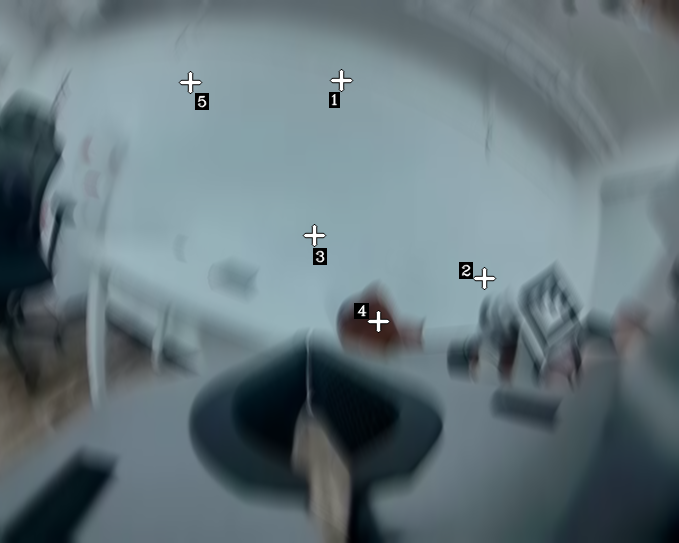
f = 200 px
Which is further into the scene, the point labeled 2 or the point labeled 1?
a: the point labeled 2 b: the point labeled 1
a: the point labeled 2

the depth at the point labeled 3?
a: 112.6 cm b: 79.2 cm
a: 112.6 cm

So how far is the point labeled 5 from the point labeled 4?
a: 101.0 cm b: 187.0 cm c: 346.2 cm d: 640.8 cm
b: 187.0 cm

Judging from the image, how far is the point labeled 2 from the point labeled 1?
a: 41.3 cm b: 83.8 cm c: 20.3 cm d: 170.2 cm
d: 170.2 cm

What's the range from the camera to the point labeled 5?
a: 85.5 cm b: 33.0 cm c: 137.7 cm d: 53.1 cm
a: 85.5 cm

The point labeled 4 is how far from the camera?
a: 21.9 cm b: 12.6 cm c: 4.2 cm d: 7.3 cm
a: 21.9 cm

